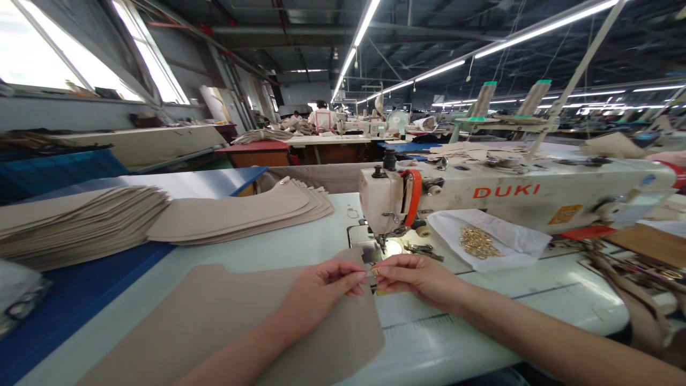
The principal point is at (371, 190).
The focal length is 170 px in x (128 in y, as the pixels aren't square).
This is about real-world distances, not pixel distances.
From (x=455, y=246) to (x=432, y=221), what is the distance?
0.312 ft

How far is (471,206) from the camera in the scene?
25.3 centimetres

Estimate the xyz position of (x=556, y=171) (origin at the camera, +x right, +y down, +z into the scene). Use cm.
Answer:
(27.7, -3.7, 25.9)

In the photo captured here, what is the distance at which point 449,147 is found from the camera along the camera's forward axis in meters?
1.26

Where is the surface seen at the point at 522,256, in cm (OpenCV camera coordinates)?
(28.2, 16.6, 32.5)

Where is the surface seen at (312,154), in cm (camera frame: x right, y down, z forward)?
(-74.3, -58.2, 212.2)

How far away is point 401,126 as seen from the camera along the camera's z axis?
8.222 feet

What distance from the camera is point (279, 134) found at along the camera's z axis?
212.8 centimetres

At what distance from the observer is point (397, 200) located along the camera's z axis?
22.6 cm

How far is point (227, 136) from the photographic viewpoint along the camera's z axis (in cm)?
362.0

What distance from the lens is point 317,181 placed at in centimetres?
107.8

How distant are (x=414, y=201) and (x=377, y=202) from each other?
0.171 ft

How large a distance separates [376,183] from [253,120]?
304.80 inches

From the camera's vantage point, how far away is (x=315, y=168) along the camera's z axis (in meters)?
1.02

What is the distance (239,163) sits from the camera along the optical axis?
161.9 cm

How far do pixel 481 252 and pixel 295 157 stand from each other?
1776mm

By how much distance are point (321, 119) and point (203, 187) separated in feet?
10.35

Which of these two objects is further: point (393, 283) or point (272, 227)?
point (272, 227)

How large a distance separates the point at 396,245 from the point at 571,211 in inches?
12.66
